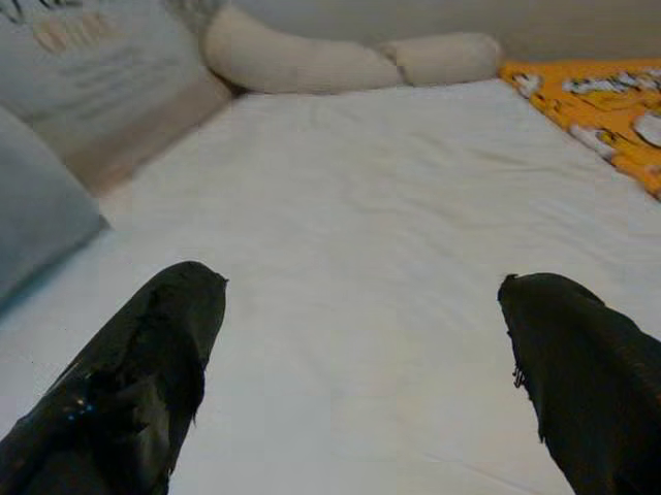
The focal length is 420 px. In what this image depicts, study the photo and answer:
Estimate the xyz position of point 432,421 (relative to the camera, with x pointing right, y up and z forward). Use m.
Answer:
(0.070, -0.120, 0.287)

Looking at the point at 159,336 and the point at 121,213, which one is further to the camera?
the point at 121,213

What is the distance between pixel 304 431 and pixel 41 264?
350mm

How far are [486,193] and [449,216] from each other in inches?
3.09

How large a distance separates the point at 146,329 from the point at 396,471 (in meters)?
0.241

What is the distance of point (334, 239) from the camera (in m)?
0.486

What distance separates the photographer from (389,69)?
40.88 inches

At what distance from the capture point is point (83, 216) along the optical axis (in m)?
0.502

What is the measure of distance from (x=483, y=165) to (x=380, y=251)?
26.8 centimetres

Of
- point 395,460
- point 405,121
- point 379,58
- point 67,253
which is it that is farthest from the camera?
point 379,58

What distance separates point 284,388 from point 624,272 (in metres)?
0.333

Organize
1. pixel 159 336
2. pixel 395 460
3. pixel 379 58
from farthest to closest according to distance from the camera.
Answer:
1. pixel 379 58
2. pixel 395 460
3. pixel 159 336

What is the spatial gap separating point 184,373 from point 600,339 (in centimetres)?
7.1

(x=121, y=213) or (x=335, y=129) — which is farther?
(x=335, y=129)

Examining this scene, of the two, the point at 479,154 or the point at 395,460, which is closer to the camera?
the point at 395,460

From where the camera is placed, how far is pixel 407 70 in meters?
1.031

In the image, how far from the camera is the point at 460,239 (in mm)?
468

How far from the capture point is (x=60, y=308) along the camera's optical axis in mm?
412

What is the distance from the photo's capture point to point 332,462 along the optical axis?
269 mm

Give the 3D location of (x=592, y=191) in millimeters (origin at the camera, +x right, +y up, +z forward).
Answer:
(332, 69, 528)

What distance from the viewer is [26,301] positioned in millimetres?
425

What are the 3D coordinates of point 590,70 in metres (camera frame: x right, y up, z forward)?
(0.603, 0.407, 0.965)

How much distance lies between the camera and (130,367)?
2.47 inches
